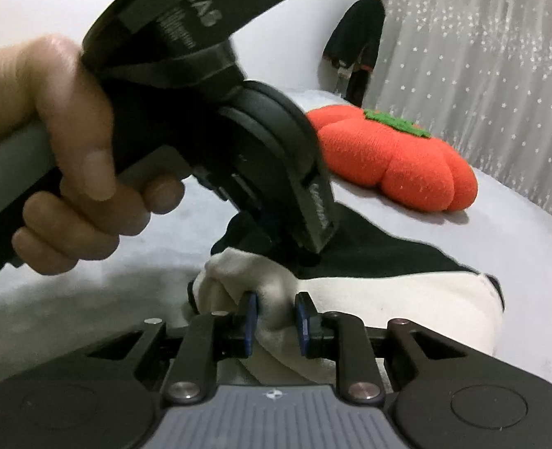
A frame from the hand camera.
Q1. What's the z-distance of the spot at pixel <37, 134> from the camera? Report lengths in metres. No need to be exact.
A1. 0.08 metres.

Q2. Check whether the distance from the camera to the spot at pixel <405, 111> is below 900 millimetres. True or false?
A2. false

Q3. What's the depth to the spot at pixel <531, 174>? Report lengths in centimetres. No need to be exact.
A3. Close to 164 centimetres.

